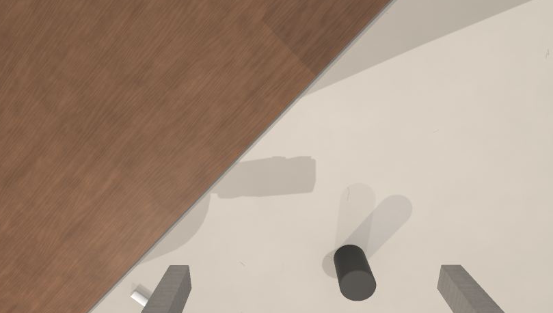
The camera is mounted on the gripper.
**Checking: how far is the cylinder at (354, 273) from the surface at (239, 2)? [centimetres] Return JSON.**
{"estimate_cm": 83.5}

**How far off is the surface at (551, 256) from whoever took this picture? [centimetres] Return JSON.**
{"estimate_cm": 24.9}

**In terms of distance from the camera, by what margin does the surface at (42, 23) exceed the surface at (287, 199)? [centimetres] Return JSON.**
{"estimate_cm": 65.1}

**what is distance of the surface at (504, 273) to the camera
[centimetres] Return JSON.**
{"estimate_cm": 25.5}

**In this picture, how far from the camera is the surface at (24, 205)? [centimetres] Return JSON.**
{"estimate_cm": 106.2}

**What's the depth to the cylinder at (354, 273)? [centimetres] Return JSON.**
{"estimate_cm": 22.2}

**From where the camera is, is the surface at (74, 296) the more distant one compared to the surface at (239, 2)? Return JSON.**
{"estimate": true}

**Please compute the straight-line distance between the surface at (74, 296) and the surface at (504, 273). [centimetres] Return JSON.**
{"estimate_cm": 138.0}

